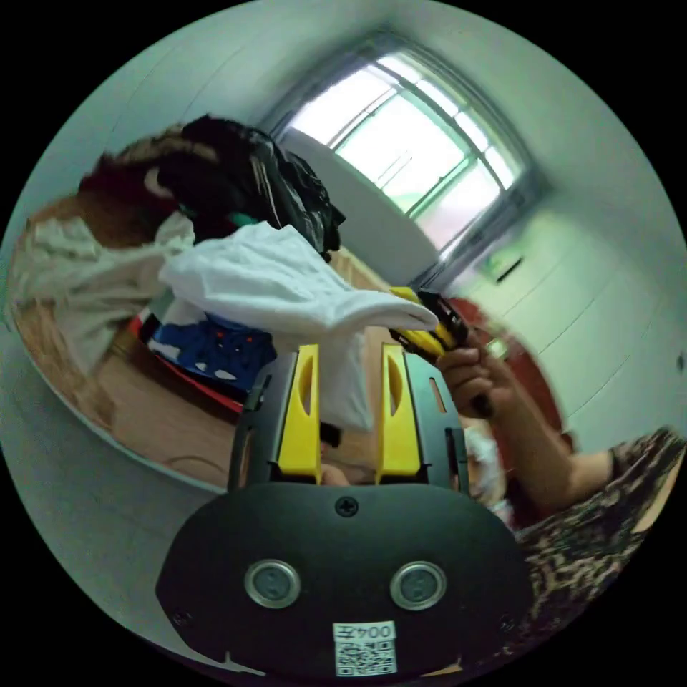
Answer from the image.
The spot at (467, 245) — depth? About 2.245m
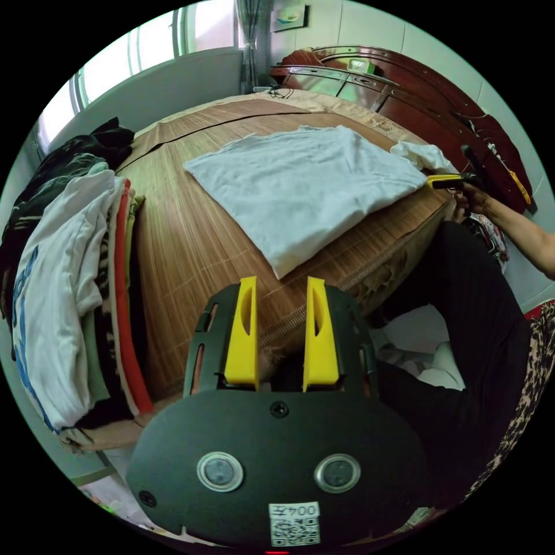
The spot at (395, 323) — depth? About 0.653m
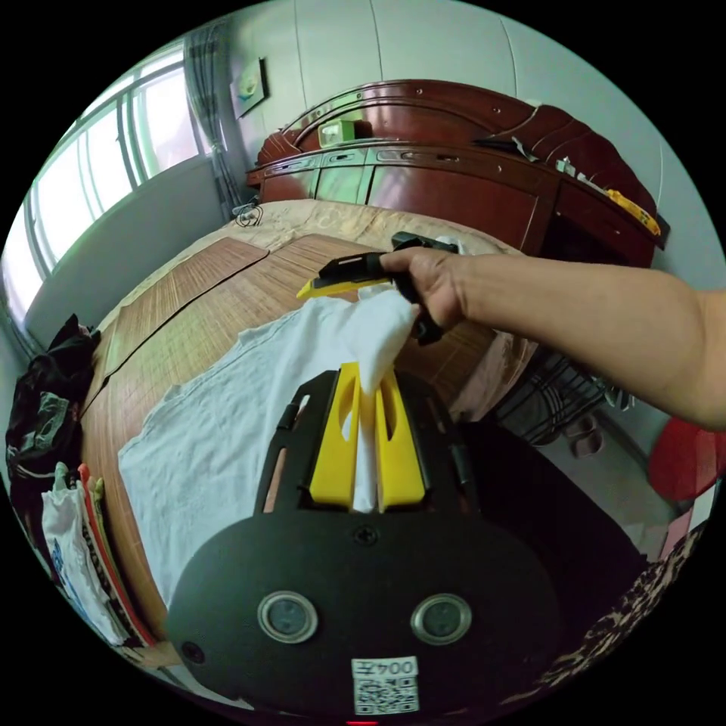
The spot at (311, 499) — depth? About 0.062m
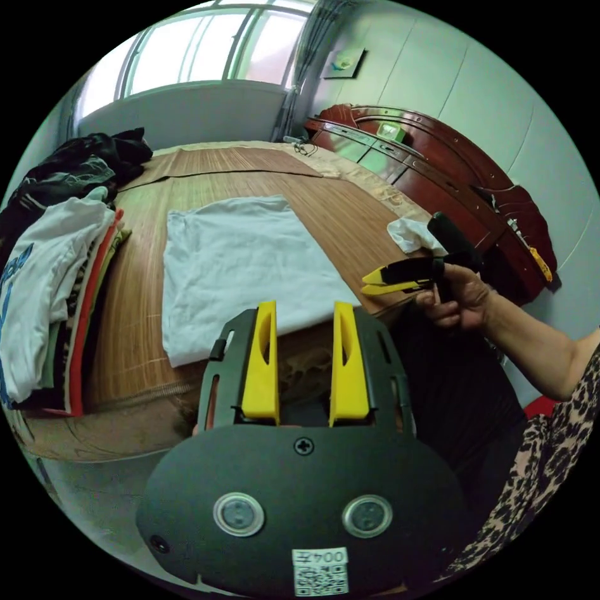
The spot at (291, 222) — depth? About 0.415m
